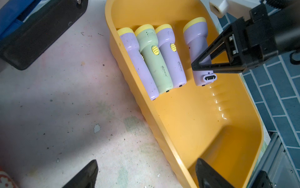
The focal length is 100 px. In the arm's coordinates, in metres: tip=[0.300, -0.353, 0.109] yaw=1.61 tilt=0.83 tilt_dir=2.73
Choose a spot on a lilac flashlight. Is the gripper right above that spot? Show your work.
Lilac flashlight: at (197, 44)
Spot straight below the gripper: (121, 146)
Error right in the picture ≈ 0.130 m
Error up in the picture ≈ 0.187 m
Picture right, in the arm's axes = (cos(yaw), sin(yaw)) = (cos(1.61), sin(1.61)) = (-0.039, 0.999)
Picture up, in the arm's axes = (-sin(yaw), cos(yaw)) = (-0.999, -0.039)
Move = error right × picture right + error up × picture up = 0.130 × (-0.039, 0.999) + 0.187 × (-0.999, -0.039) = (-0.192, 0.123) m
Goal = tip + move = (0.300, -0.353) + (-0.192, 0.123) = (0.108, -0.230) m
Distance to move = √((-0.192)² + 0.123²) = 0.228 m
Lined up (within 0.02 m)? 0.228 ≥ 0.02, so no
